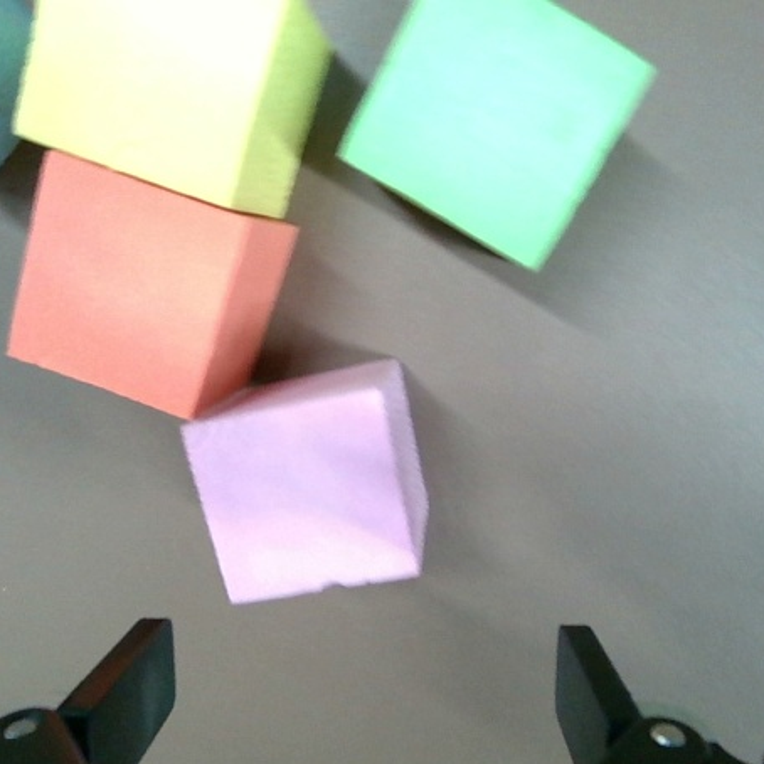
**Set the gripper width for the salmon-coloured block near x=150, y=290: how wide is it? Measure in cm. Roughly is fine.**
8 cm.

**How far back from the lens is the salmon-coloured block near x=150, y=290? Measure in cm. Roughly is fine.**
19 cm.

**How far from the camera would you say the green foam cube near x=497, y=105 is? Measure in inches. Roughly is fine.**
7 in.

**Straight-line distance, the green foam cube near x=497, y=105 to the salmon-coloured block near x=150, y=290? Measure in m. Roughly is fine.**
0.11 m.

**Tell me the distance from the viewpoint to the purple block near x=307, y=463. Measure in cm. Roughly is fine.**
19 cm.

